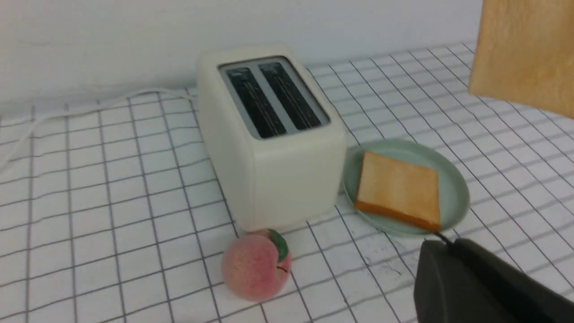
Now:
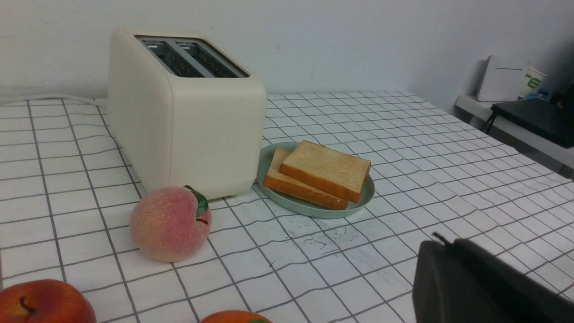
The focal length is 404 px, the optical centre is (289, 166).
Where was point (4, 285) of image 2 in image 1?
[128, 320]
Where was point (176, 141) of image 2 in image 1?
[259, 195]
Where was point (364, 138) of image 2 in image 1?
[459, 120]
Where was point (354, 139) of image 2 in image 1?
[447, 123]
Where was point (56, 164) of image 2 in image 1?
[158, 181]
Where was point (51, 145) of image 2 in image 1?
[153, 156]
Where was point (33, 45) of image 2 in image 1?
[128, 50]
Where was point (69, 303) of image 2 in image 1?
out of view
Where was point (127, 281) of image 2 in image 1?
[221, 317]
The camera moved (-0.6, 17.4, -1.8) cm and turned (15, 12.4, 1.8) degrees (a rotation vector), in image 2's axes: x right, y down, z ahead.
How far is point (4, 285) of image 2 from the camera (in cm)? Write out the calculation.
Same point in image 1: (128, 320)
Lens distortion: small
With the camera's turn undone = (128, 320) rotated by (-15, -12.4, -1.8) degrees = (-17, 500)
Disparity in y = 500 - 285 = 215 px
Pixels from centre = 500 - 166 = 334 px
Depth = (focal length * move down - pixels from centre * move ahead) / disparity = (404 * 17.4 - 334 * (-1.8)) / 215 = (7029.6 - (-601.2)) / 215 = 7630.8 / 215 = 35.5 cm
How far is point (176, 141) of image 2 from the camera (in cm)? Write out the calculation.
Same point in image 1: (259, 195)
Lens distortion: small
With the camera's turn undone = (259, 195) rotated by (-15, -12.4, -1.8) degrees = (166, 313)
Disparity in y = 313 - 141 = 172 px
Pixels from centre = 313 - 166 = 147 px
Depth = (focal length * move down - pixels from centre * move ahead) / disparity = (404 * 17.4 - 147 * (-1.8)) / 172 = (7029.6 - (-264.6)) / 172 = 7294.2 / 172 = 42.4 cm
